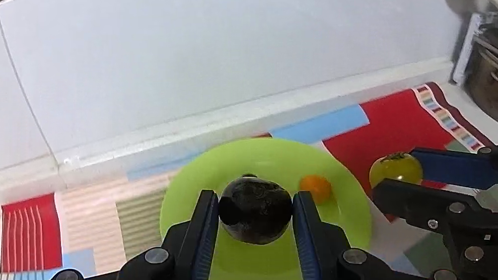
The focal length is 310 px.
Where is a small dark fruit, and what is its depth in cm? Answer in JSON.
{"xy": [254, 209], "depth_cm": 11.4}
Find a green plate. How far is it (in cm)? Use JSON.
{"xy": [251, 276], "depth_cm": 25.6}
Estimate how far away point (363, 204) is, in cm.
30.6
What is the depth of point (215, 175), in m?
0.345
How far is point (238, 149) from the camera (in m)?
0.373
